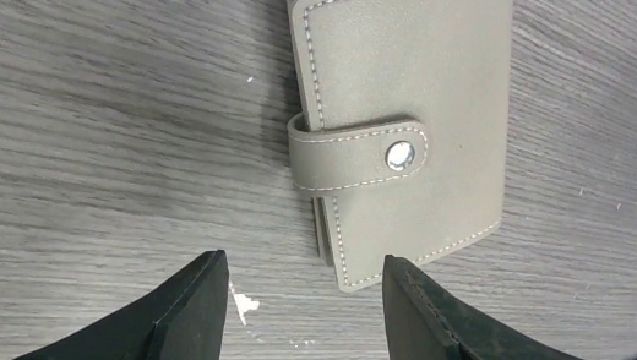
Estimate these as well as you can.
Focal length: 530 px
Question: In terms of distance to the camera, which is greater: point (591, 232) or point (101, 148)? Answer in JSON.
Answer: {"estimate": "point (591, 232)"}

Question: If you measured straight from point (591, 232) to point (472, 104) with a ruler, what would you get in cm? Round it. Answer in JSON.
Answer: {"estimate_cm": 14}

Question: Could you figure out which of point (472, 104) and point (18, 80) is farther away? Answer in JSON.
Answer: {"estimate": "point (472, 104)"}

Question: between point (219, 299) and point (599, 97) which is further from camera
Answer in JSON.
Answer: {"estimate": "point (599, 97)"}

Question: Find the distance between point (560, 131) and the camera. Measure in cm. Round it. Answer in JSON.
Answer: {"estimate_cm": 23}

